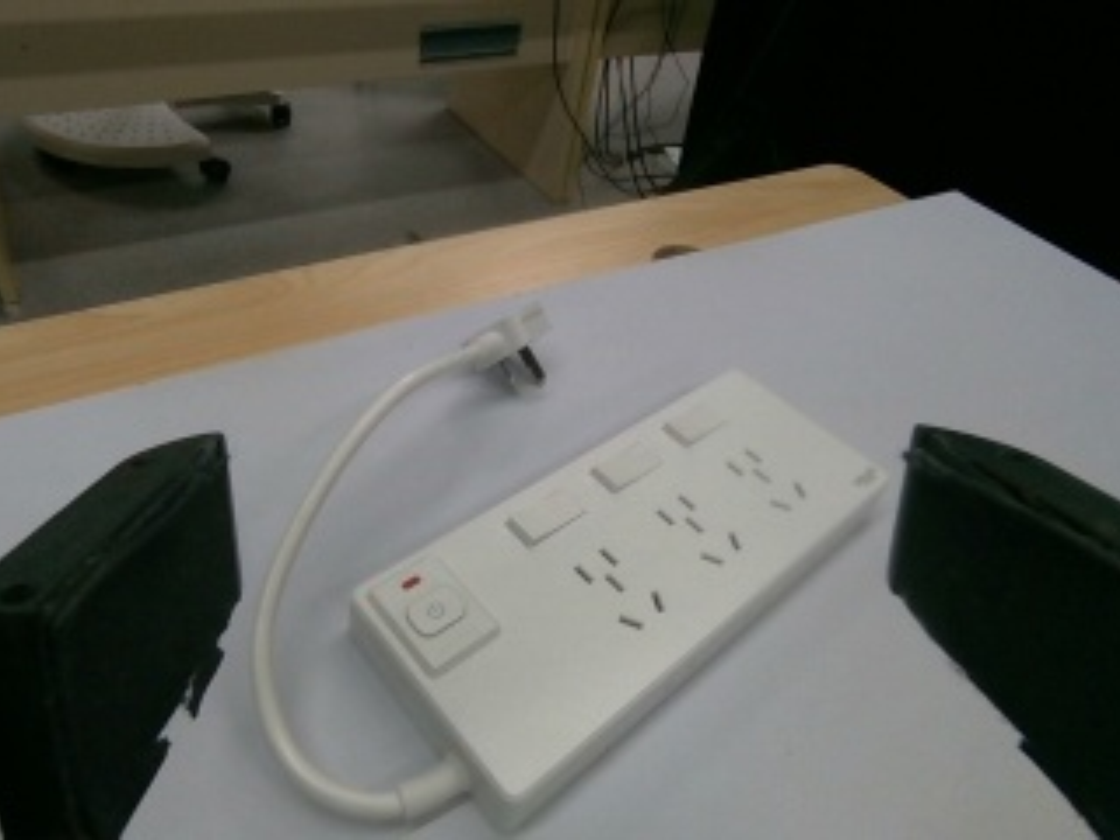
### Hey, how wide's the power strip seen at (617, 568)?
About 8.6 cm

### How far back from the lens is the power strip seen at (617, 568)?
About 26.9 cm

